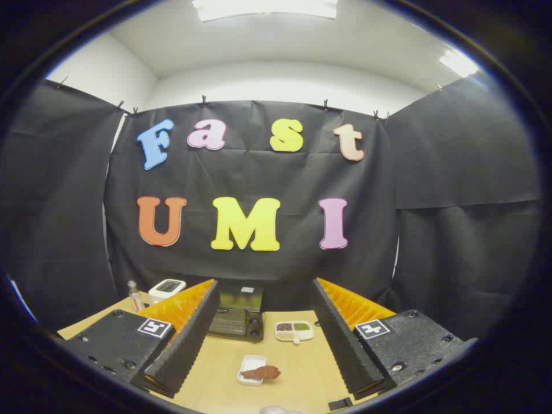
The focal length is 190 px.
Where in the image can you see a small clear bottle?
(134, 295)

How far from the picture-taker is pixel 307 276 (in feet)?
2.845

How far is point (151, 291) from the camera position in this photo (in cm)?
56.6

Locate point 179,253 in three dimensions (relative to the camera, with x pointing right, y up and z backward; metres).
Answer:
(-0.493, -0.273, -0.832)

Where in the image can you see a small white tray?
[249,366]

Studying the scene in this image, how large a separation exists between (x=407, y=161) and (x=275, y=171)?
81.6 centimetres

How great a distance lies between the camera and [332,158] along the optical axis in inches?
38.34

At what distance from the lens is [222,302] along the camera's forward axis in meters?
0.549

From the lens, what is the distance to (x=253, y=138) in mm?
952

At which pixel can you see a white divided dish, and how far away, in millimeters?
(294, 330), 590 millimeters

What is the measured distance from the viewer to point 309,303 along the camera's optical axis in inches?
33.02

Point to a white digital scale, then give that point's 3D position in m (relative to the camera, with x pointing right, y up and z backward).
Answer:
(167,289), at (-0.471, -0.412, -0.624)

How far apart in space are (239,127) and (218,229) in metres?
0.656

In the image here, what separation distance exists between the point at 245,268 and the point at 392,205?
0.922 meters

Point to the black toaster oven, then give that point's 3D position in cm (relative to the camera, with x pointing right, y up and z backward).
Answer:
(237, 315), at (-11.8, -39.6, -48.3)

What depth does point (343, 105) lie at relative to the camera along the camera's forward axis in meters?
1.047

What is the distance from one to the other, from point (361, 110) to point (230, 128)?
0.932 metres

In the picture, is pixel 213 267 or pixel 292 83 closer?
pixel 213 267

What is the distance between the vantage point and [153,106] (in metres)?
0.940

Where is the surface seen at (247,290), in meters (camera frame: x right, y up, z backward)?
(-0.114, -0.391, -0.683)

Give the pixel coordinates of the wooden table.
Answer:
(298, 374)

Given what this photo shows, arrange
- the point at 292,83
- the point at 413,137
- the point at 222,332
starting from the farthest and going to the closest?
the point at 292,83
the point at 413,137
the point at 222,332

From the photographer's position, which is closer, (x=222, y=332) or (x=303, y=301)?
(x=222, y=332)
